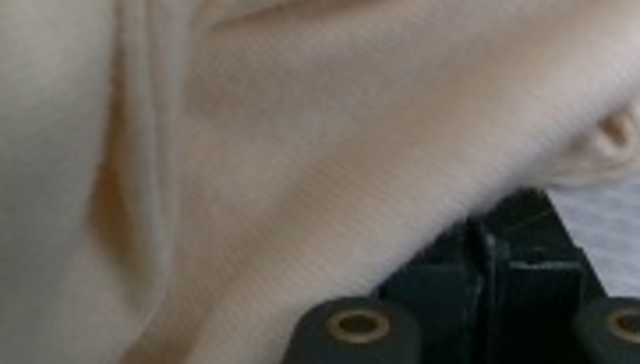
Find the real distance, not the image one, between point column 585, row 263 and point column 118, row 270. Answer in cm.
5.8
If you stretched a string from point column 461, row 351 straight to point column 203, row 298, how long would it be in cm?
3.5
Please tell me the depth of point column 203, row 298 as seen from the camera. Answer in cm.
9.9
